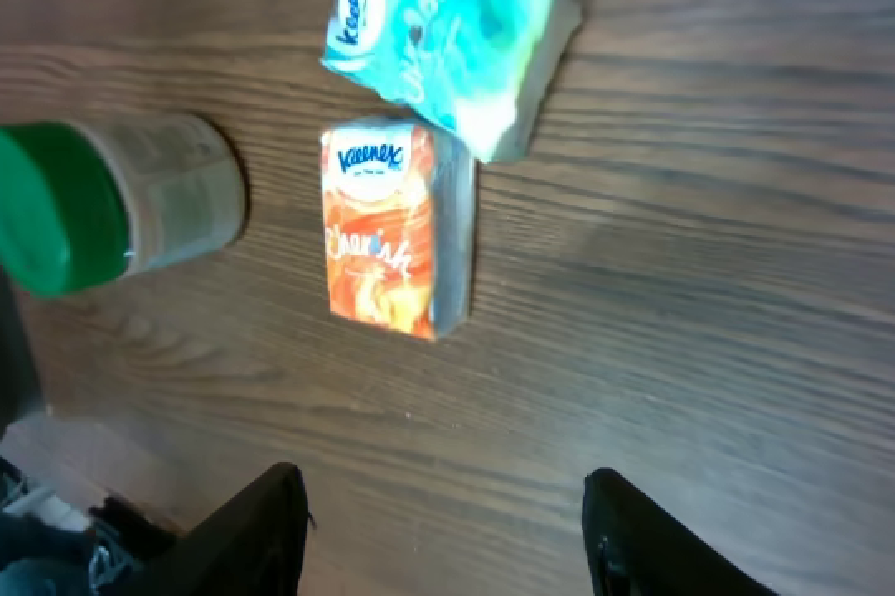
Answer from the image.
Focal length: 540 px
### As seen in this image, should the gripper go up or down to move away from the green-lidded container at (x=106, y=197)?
down

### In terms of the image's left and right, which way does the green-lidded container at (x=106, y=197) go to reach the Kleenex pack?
right

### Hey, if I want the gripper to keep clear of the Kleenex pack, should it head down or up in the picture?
down

